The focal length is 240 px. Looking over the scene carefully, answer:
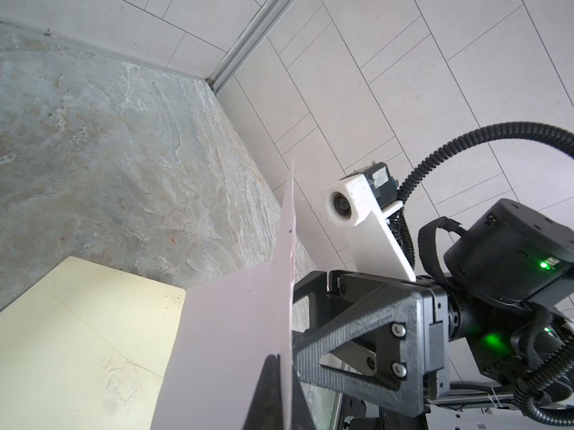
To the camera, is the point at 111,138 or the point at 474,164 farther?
the point at 474,164

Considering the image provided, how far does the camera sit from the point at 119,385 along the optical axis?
0.214 metres

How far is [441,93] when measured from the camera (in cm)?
53.8

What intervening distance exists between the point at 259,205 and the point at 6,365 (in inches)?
17.33

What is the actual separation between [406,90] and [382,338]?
55.7 centimetres

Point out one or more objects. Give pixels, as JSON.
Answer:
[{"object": "letter", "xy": [234, 335]}]

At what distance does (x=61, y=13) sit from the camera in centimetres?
34.1

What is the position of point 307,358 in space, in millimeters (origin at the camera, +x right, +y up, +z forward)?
(11, -73, 128)

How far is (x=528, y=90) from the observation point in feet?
1.618

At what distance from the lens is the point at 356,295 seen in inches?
7.49

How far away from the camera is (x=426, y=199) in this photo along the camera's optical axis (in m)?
0.596

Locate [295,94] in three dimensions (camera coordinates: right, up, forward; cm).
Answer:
(1.7, 28.5, 63.1)

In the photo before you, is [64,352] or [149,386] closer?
[64,352]

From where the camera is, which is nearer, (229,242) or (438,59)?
(229,242)

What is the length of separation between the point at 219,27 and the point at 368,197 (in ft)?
1.854

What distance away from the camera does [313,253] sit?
0.722m

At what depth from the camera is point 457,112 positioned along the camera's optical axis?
21.14 inches

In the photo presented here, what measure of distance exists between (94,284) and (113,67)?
1.133 feet
